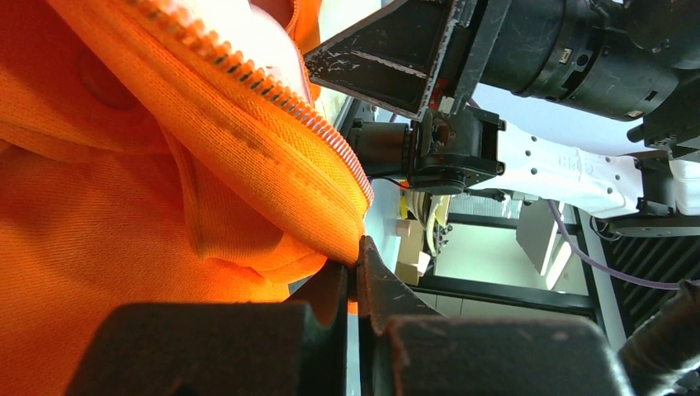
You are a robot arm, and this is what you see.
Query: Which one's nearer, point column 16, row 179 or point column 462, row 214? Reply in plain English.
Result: Point column 16, row 179 is closest.
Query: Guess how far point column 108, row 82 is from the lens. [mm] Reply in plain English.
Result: Roughly 109 millimetres from the viewpoint.
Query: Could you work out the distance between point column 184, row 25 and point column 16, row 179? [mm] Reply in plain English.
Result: Close to 71 millimetres.
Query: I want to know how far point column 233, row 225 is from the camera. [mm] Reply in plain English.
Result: The camera is 127 millimetres from point column 233, row 225.
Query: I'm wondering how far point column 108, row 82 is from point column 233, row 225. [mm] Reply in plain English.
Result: It comes to 59 millimetres.
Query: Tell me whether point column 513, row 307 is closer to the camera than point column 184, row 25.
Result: No
